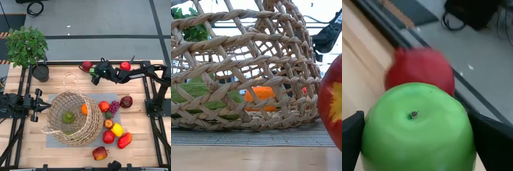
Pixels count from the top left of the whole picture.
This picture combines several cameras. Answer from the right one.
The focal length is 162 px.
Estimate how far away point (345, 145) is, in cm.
7.6
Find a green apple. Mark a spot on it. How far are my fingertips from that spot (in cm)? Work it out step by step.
Where the fingertips would meet: at (419, 117), depth ≈ 10.9 cm
Green apple: at (418, 131), depth ≈ 7.9 cm
Ahead = object depth − fingertip depth = 7.9 − 10.9 = -3.0 cm
Right of the fingertips ≈ -0.3 cm
Down from the fingertips ≈ 0.2 cm
Distance = √(ahead² + right² + down²) = √((-3.0)² + (-0.3)² + 0.2²) = 3.0 cm
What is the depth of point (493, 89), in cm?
157.9
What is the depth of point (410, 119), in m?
0.085
